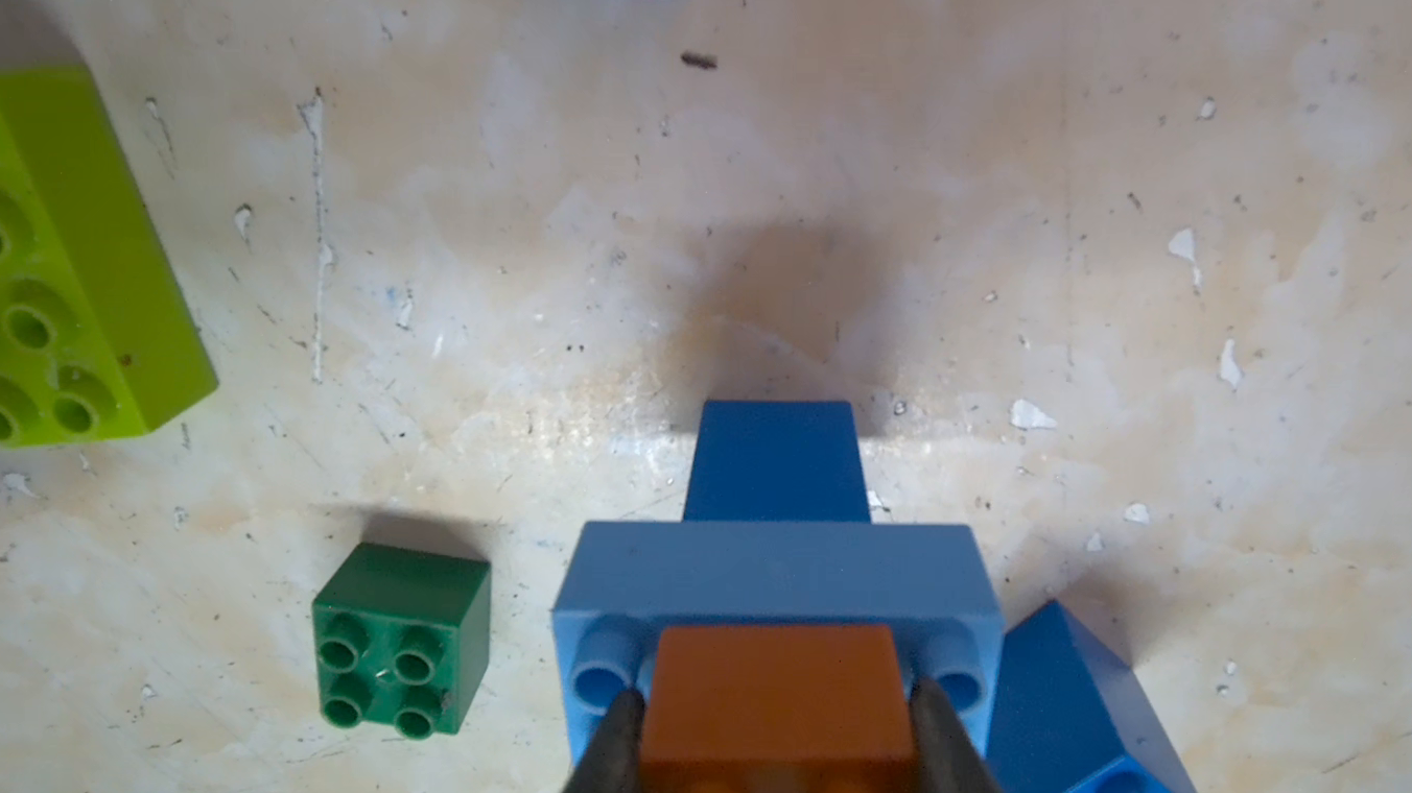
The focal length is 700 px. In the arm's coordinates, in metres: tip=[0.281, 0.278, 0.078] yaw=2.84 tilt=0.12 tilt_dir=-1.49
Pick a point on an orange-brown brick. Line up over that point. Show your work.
Orange-brown brick: pixel (775, 742)
Where the gripper would land: (774, 725)
Offset right in the picture ≈ 0.001 m
Offset up in the picture ≈ 0.013 m, after correcting for the viewing angle (in raw pixels, the point is below the landing spot)
Picture right, in the arm's axes = (cos(yaw), sin(yaw)) = (cos(2.84), sin(2.84)) = (-0.955, 0.297)
Picture up, in the arm's axes = (-sin(yaw), cos(yaw)) = (-0.297, -0.955)
Move = offset right · picture right + offset up · picture up = 0.001 · (-0.955, 0.297) + 0.013 · (-0.297, -0.955) = (-0.005, -0.012) m
New position = tip + move = (0.281, 0.278) + (-0.005, -0.012) = (0.276, 0.266) m
Distance to move = √((-0.005)² + (-0.012)²) = 0.013 m
Lined up already (within 0.02 m)? 0.013 < 0.02, so yes
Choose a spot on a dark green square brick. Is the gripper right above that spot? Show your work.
Dark green square brick: pixel (399, 611)
Where the gripper would land: (774, 725)
Offset right in the picture ≈ -0.083 m
Offset up in the picture ≈ -0.027 m, after correcting for the viewing angle (in raw pixels, the point is above the landing spot)
Picture right, in the arm's axes = (cos(yaw), sin(yaw)) = (cos(2.84), sin(2.84)) = (-0.955, 0.297)
Picture up, in the arm's axes = (-sin(yaw), cos(yaw)) = (-0.297, -0.955)
Move = offset right · picture right + offset up · picture up = -0.083 · (-0.955, 0.297) + (-0.027) · (-0.297, -0.955) = (0.087, 0.001) m
New position = tip + move = (0.281, 0.278) + (0.087, 0.001) = (0.368, 0.279) m
Distance to move = √(0.087² + 0.001²) = 0.087 m
Lined up (within 0.02 m)? 0.087 ≥ 0.02, so no
